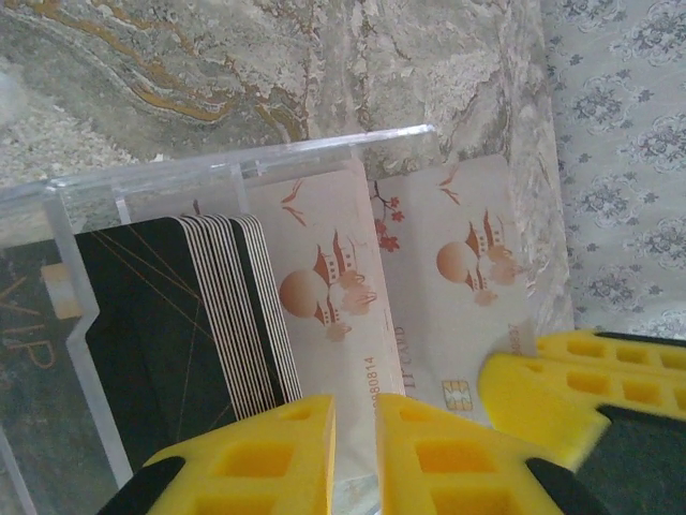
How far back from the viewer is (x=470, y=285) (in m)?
0.13

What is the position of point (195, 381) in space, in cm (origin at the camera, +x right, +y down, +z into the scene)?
(-2.9, 2.3, 8.0)

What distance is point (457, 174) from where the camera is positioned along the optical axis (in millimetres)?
123

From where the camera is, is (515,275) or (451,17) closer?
(515,275)

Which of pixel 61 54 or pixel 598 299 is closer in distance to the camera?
pixel 61 54

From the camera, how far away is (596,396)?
106 millimetres

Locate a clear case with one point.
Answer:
(248, 161)

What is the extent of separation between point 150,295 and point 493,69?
1.096 feet

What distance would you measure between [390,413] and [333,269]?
0.04m

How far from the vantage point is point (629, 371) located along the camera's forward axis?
11.5 cm

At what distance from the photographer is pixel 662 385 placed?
0.355 ft

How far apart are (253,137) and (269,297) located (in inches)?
3.38

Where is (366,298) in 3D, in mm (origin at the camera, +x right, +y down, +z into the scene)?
(4, 10, 104)

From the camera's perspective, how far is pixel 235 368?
0.08m

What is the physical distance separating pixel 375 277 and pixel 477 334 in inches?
1.87

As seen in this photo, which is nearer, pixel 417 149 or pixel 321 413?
pixel 321 413

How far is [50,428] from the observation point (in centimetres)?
9.9

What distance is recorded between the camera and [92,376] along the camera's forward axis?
78mm
